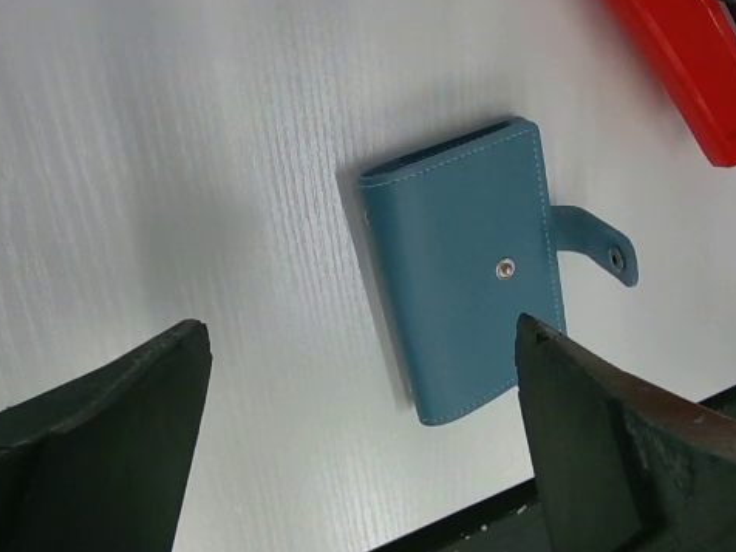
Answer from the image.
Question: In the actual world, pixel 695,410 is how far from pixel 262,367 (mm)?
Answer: approx. 155mm

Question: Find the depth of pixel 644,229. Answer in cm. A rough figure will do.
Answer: approx. 29cm

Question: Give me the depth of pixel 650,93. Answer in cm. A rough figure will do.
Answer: approx. 27cm

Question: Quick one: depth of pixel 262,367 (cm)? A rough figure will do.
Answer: approx. 22cm

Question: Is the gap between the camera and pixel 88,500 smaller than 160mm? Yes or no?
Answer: yes

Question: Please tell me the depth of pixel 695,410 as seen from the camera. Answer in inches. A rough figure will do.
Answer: approx. 4in

